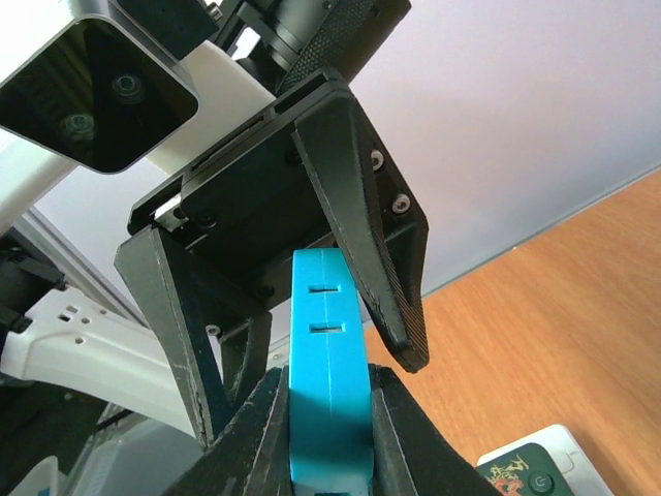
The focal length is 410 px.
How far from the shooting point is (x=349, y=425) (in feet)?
0.248

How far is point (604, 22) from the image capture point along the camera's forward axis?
20.41 inches

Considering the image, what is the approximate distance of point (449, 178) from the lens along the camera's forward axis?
0.598 m

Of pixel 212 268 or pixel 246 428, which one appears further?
pixel 212 268

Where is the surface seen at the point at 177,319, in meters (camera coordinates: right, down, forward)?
(-0.043, 0.022, 0.117)

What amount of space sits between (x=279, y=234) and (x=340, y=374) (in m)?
0.085

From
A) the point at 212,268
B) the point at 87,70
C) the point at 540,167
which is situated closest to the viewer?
the point at 87,70

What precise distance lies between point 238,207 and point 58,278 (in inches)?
10.36

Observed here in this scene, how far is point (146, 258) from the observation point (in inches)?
5.16

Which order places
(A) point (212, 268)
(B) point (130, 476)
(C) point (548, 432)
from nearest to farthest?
(A) point (212, 268), (C) point (548, 432), (B) point (130, 476)

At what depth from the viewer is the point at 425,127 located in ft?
1.853

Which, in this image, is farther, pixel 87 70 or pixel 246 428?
pixel 87 70

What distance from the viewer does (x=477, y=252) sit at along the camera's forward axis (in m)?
0.655

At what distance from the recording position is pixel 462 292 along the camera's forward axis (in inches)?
22.04

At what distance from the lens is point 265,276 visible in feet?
0.542

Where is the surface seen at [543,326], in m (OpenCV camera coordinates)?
(0.238, 0.089, 0.443)

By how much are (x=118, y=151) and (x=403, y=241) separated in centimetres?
9.7

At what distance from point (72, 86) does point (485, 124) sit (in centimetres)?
56.0

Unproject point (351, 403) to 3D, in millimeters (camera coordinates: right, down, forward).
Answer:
(5, 30, 78)

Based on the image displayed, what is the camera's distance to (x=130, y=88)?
0.367 feet

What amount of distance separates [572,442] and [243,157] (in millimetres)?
331

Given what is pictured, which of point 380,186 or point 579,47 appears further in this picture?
point 579,47

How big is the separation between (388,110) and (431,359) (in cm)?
33.1
